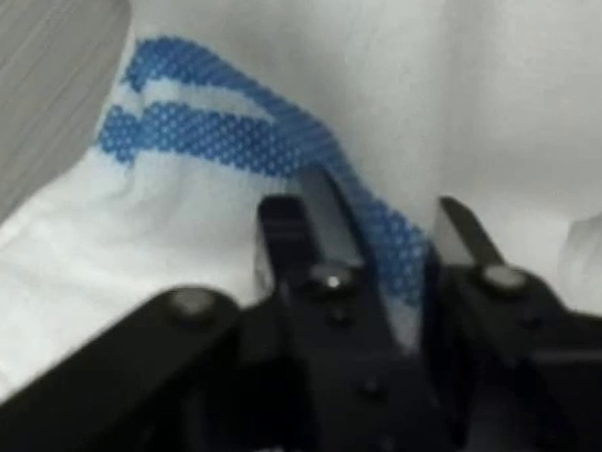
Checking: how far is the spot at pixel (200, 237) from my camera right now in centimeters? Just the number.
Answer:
18.6
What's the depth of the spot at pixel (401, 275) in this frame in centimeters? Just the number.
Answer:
15.3
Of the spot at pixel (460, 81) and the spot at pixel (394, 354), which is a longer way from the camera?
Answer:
spot at pixel (460, 81)
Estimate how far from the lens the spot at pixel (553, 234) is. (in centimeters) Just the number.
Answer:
18.6
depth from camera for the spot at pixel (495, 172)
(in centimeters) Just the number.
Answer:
17.9
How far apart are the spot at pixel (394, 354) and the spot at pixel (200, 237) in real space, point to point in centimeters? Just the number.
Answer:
8.2
